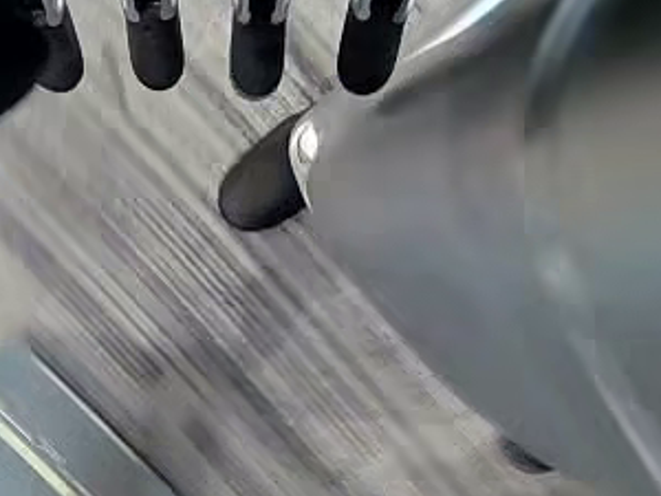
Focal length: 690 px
Prompt: Camera distance of the point at x=593, y=318 (centimetres)? No need to be exact. Number only.
Response: 13

Prompt: I'd like to know which is nearer the camera: the point at x=507, y=333 or the point at x=80, y=236.
Response: point at x=507, y=333

Prompt: Which has the larger distance to the camera, the point at x=463, y=199 or the point at x=446, y=470?
Response: point at x=446, y=470

Prompt: Determine whether the point at x=137, y=494 is located at a distance greater than 100 cm from the camera.
Response: no

